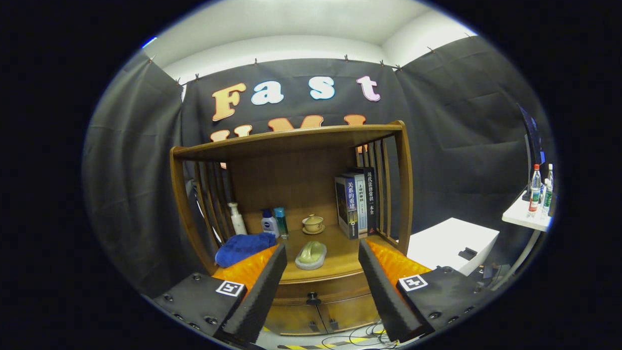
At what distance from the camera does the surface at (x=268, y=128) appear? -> 100.9 cm or so.
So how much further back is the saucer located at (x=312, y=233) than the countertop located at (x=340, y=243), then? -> Estimated 9.4 cm.
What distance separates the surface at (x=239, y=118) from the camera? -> The depth is 100.1 cm.
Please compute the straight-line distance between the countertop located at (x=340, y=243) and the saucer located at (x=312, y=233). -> I get 13.2 cm.
